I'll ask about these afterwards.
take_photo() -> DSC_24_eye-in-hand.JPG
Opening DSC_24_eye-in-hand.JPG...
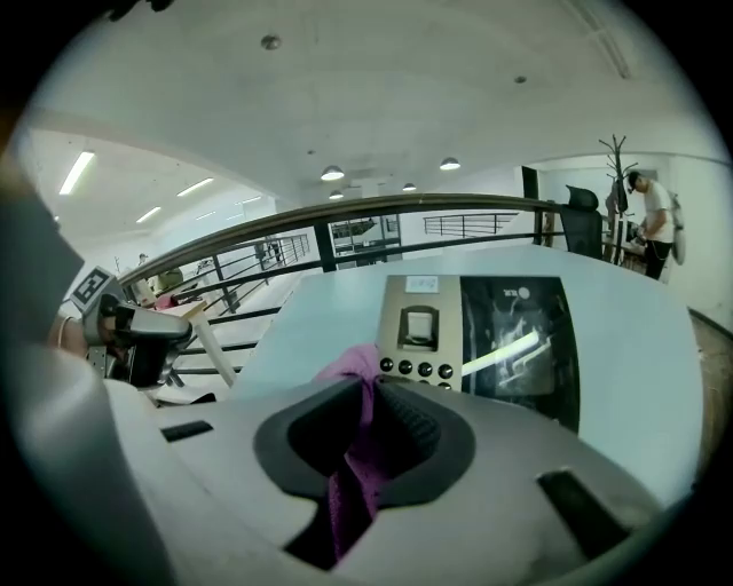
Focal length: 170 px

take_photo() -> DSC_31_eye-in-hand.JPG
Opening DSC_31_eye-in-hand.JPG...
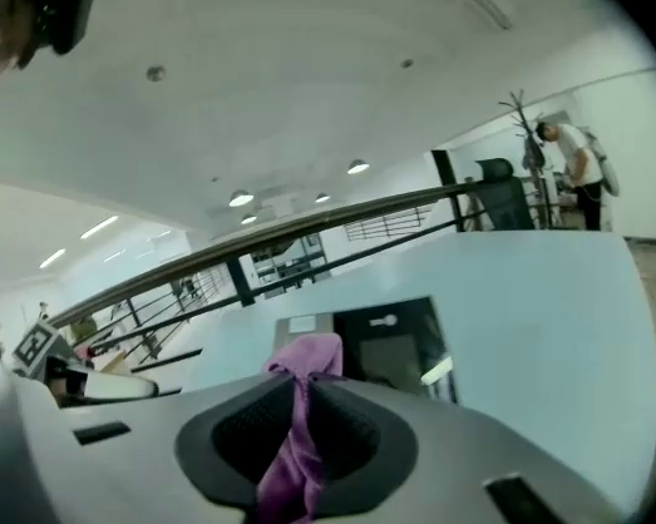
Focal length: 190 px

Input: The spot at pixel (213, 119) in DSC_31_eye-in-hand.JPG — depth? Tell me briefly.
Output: About 8.1 feet.
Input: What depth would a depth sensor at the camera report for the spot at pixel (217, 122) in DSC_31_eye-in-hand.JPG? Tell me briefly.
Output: Depth: 8.4 feet.
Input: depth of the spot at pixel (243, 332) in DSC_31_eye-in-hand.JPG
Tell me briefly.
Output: Maybe 1.5 feet.
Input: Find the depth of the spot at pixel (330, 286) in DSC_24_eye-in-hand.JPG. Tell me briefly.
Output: Approximately 1.7 feet.
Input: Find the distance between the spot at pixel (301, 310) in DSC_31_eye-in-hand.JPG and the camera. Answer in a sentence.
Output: The spot at pixel (301, 310) in DSC_31_eye-in-hand.JPG sits about 1.6 feet away.
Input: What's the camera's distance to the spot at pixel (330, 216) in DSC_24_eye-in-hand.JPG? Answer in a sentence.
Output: The depth is 2.2 feet.
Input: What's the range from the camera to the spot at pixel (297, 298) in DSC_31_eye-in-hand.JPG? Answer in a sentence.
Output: I'd say 2.0 feet.
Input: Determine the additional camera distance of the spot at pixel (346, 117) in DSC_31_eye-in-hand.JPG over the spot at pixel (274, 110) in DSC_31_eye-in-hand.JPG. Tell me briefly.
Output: Around 2.0 feet deeper.
